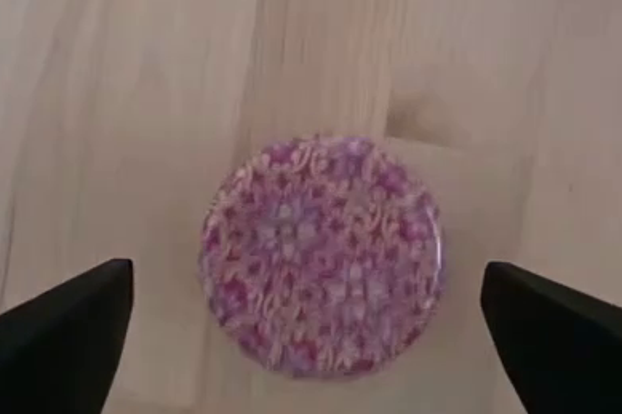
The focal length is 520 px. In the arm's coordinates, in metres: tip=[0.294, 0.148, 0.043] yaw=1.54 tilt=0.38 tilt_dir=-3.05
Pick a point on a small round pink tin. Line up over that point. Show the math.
Small round pink tin: pixel (325, 256)
Spot straight below the gripper: (311, 276)
Error right in the picture ≈ 0.004 m
Error up in the picture ≈ 0.004 m
Picture right, in the arm's axes = (cos(yaw), sin(yaw)) = (cos(1.54), sin(1.54)) = (0.031, 1.000)
Picture up, in the arm's axes = (-sin(yaw), cos(yaw)) = (-1.000, 0.031)
Move = error right × picture right + error up × picture up = 0.004 × (0.031, 1.000) + 0.004 × (-1.000, 0.031) = (-0.004, 0.004) m
New position = tip + move = (0.294, 0.148) + (-0.004, 0.004) = (0.290, 0.152) m
Length of the move = √((-0.004)² + 0.004²) = 0.006 m
Lined up to begin with (within 0.02 m)? 0.006 < 0.02, so yes
